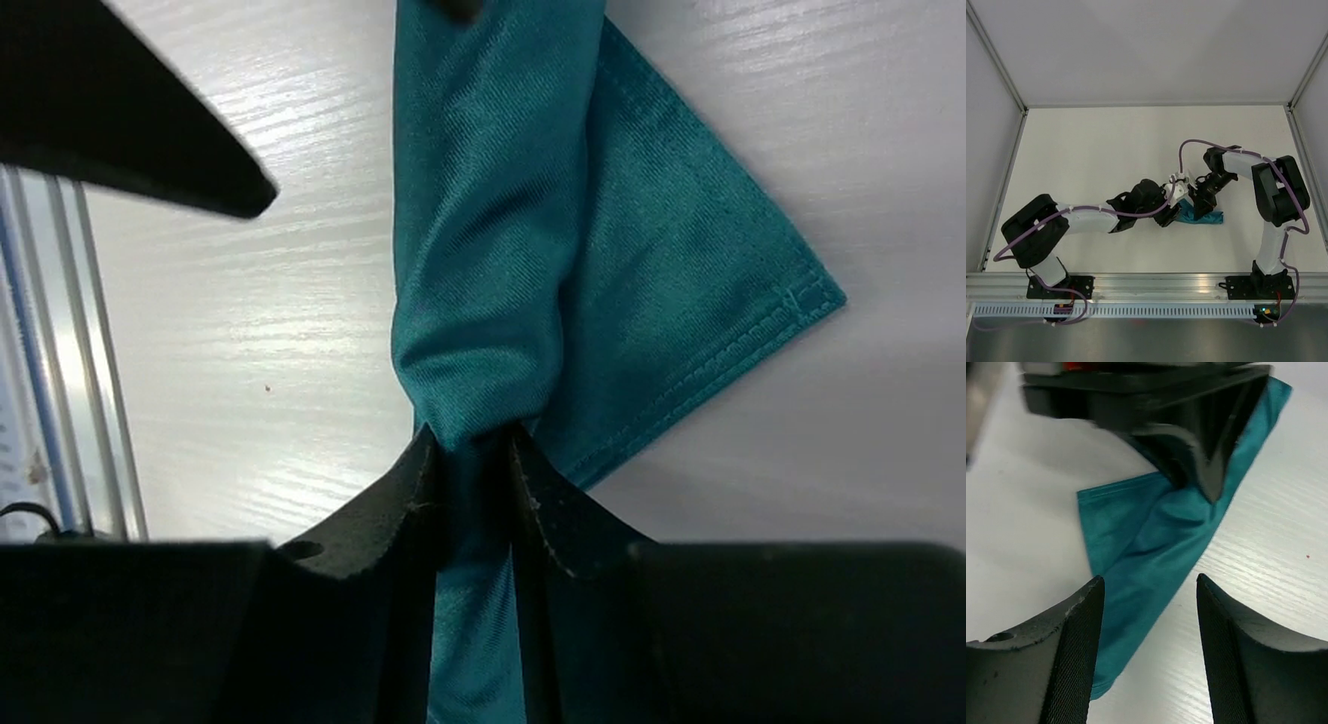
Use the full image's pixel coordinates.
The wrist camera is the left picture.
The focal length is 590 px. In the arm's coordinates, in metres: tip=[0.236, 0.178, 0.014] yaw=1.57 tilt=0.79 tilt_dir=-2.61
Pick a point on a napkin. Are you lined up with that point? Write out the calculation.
Napkin: pixel (499, 226)
Going straight down, the gripper lands at: (489, 434)
Error right in the image ≈ 0.012 m
Error up in the image ≈ 0.054 m
Image right, in the arm's axes = (cos(yaw), sin(yaw)) = (cos(1.57), sin(1.57)) = (0.001, 1.000)
Image up, in the arm's axes = (-sin(yaw), cos(yaw)) = (-1.000, 0.001)
Move = error right × image right + error up × image up = 0.012 × (0.001, 1.000) + 0.054 × (-1.000, 0.001) = (-0.054, 0.012) m
Target = tip + move = (0.236, 0.178) + (-0.054, 0.012) = (0.182, 0.190) m
Distance to move = √((-0.054)² + 0.012²) = 0.055 m
Lined up (within 0.02 m)? 0.055 ≥ 0.02, so no
